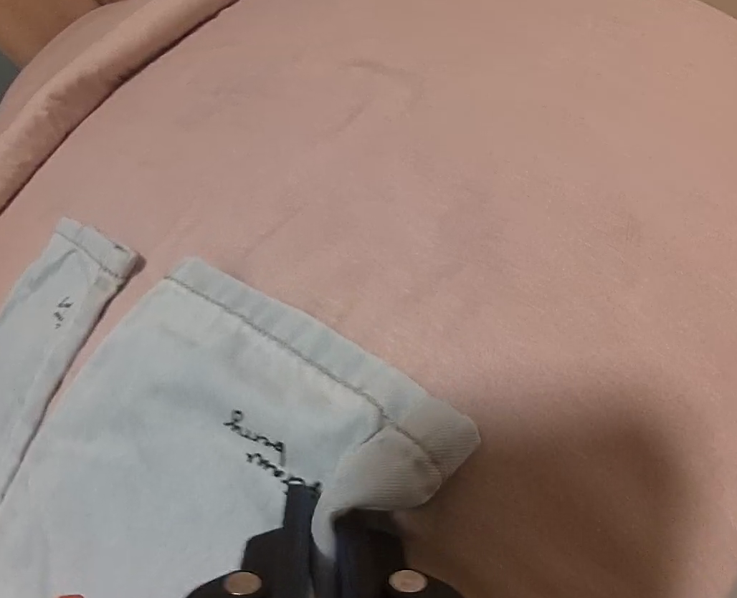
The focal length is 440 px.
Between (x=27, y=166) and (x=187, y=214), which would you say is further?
(x=27, y=166)

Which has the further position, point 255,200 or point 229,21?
point 229,21

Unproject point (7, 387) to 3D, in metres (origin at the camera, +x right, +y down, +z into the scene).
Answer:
(-0.211, 0.042, 0.193)

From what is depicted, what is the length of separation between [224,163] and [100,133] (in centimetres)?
27.4

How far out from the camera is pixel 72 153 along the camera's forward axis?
15.53 inches

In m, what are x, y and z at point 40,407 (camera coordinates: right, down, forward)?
(-0.160, 0.046, 0.168)

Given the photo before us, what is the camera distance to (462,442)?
0.356ft

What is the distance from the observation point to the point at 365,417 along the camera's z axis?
11.6 centimetres

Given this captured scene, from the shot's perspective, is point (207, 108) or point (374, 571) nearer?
point (374, 571)

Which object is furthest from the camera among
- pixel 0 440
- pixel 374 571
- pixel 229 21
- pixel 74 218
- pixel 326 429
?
pixel 229 21

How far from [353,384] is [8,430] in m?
0.197

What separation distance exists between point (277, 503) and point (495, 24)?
0.284 m

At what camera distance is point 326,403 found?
0.398ft

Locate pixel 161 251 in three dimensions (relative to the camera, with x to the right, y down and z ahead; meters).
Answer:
(-0.097, -0.026, 0.195)

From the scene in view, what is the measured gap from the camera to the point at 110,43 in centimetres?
46.5

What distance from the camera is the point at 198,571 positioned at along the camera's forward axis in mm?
105

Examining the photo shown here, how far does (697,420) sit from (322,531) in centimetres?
10.6

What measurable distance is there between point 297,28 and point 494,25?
0.170m

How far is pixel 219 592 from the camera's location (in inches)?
2.43

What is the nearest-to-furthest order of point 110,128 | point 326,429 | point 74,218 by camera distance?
point 326,429 → point 74,218 → point 110,128

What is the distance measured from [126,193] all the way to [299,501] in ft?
0.797

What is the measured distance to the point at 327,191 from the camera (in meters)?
0.179

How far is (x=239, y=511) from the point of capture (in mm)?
113
